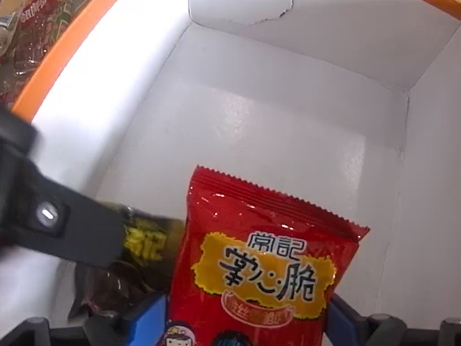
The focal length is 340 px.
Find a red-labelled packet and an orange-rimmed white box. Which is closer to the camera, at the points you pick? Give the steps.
Red-labelled packet: at (261, 262), depth ~ 13.4 cm
Orange-rimmed white box: at (294, 65), depth ~ 26.3 cm
Comparison: 13.4 < 26.3
Answer: red-labelled packet
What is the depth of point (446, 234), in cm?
15.6
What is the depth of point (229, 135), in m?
0.243
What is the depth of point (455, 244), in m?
0.145
